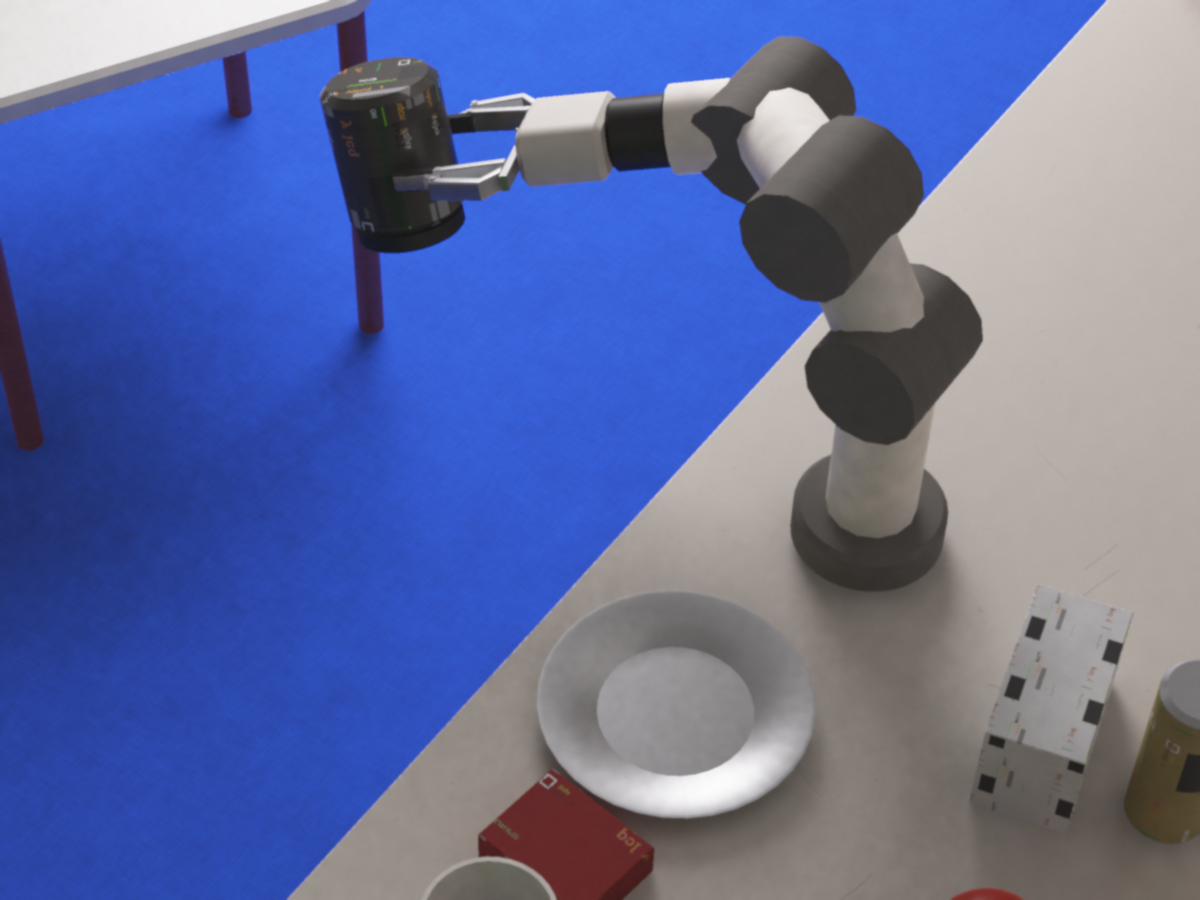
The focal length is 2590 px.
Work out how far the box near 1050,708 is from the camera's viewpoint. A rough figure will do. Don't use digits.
one hundred sixty-two centimetres
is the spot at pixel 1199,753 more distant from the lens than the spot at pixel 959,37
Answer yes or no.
no
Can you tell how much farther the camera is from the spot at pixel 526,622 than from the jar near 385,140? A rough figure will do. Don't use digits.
seventy-two centimetres
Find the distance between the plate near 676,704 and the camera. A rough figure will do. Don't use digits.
one hundred seventy-one centimetres
